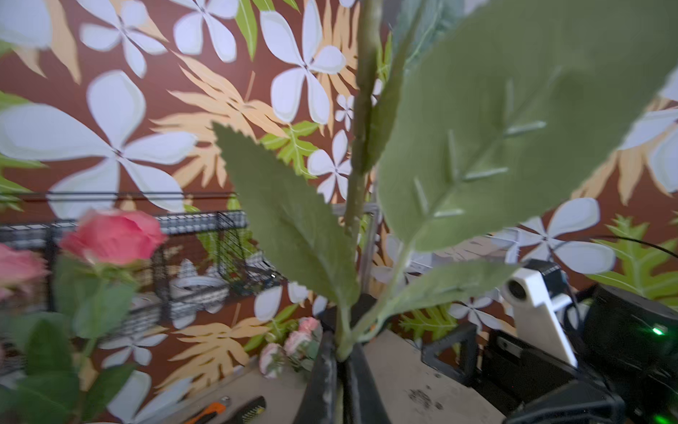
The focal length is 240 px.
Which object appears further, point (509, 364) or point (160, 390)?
point (160, 390)

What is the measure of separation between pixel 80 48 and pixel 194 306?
14.83 inches

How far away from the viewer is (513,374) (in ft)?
0.809

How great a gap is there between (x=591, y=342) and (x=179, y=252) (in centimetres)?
61.5

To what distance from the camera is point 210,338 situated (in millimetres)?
576

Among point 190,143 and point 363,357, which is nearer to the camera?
point 363,357

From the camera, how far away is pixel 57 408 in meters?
0.192

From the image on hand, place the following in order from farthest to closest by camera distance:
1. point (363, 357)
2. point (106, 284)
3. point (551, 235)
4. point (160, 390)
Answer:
point (551, 235) > point (160, 390) > point (106, 284) > point (363, 357)

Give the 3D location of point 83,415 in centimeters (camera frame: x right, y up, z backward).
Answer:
(-21.1, -15.7, -20.1)

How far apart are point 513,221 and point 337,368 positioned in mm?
68

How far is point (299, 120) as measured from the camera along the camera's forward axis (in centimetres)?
61.4

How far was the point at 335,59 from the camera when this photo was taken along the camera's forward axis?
0.650 meters

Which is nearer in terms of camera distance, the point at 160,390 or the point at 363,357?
the point at 363,357

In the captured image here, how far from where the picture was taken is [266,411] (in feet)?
1.759

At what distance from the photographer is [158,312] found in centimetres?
35.7

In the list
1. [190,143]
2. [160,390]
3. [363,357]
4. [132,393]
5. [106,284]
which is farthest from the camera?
[160,390]

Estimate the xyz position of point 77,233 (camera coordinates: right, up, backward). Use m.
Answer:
(-0.253, -0.019, -0.234)

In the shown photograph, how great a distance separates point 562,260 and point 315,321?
64.5 cm

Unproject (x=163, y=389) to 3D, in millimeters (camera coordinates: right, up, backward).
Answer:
(-378, -356, -523)

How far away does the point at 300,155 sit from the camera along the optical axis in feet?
2.108

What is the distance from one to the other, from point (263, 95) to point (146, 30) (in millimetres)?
208

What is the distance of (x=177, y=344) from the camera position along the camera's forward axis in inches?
20.66

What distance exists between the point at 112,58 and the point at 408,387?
87.8cm
